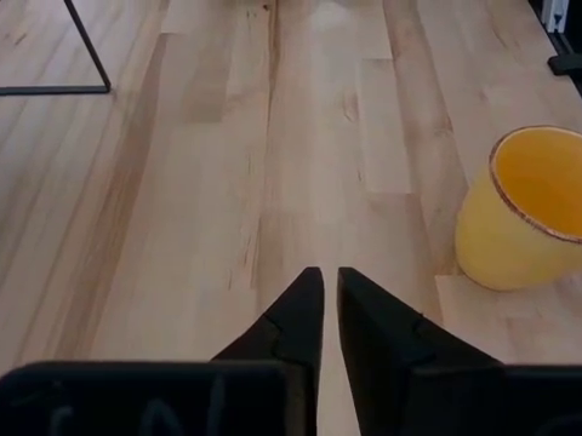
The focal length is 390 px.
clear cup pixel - Can't see any clear cup.
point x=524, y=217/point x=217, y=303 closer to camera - Point x=524, y=217.
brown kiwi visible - No.
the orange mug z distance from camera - 0.280 m.
